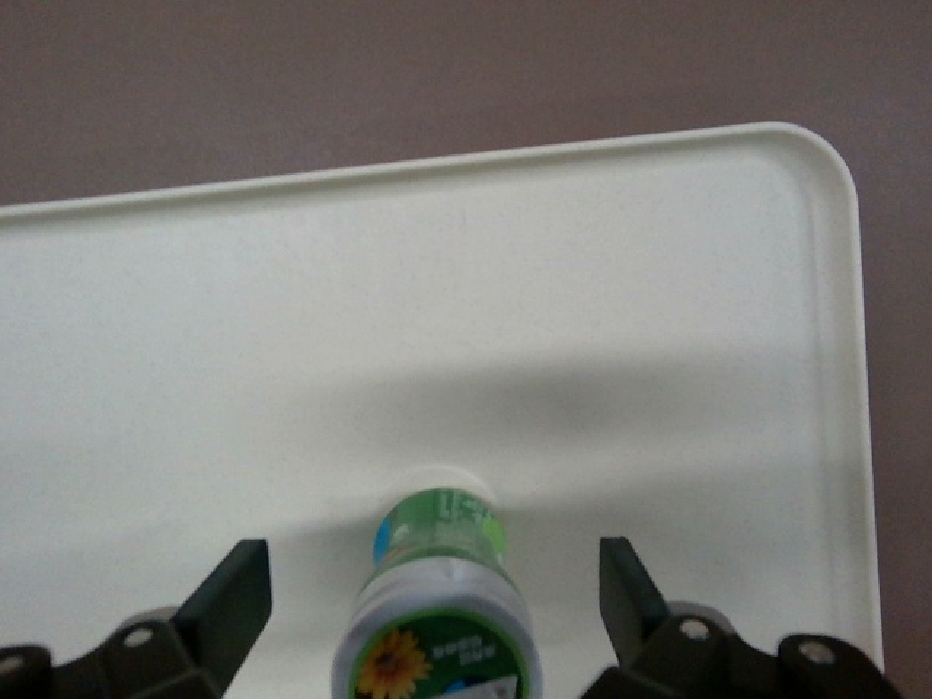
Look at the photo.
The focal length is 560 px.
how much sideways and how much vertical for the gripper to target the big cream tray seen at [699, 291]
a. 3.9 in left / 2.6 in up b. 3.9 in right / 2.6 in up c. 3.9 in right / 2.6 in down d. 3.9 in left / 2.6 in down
b

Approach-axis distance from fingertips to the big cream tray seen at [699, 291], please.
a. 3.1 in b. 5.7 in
a

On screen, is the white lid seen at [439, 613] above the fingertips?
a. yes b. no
b

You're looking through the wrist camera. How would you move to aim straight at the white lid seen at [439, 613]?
0.1 in right / 0.4 in down

